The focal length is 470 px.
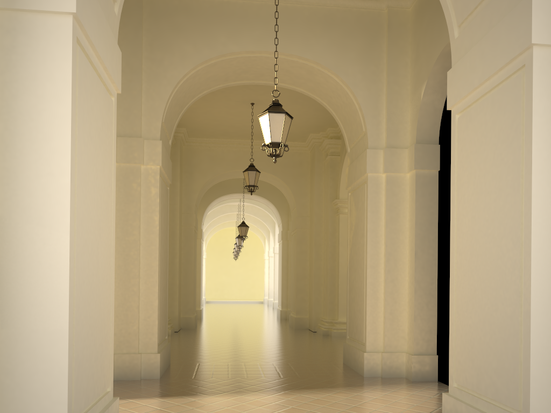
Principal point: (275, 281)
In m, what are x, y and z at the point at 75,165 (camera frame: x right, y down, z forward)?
(-1.53, -0.89, 3.60)

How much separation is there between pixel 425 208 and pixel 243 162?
979 cm

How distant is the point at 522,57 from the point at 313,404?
4523 millimetres

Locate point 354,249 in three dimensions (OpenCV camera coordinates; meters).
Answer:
(1.53, -0.63, 9.14)

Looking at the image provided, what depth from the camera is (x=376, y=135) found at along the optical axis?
832cm

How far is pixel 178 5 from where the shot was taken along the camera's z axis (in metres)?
7.97

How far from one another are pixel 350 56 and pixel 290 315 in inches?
431

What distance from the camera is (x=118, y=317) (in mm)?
7763

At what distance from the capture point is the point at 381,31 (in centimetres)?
833

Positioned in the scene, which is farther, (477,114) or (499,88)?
(477,114)

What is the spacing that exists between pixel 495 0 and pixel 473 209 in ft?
6.29

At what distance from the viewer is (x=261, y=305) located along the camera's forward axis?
1340 inches

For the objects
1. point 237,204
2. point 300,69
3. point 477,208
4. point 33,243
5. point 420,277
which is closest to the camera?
point 33,243

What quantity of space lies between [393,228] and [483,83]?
12.6 ft

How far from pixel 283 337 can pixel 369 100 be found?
7.62m

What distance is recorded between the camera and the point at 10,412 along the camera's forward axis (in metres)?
3.41

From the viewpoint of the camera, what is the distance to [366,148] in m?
8.39

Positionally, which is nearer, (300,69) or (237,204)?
(300,69)

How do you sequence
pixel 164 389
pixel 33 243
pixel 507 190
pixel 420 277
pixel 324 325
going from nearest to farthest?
pixel 33 243 < pixel 507 190 < pixel 164 389 < pixel 420 277 < pixel 324 325

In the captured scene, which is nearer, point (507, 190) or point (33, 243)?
point (33, 243)

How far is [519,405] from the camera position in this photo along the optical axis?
3963 millimetres

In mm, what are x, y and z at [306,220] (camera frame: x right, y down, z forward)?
(1120, -2167, 16761)

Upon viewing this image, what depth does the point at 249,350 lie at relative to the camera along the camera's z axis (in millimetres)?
11254
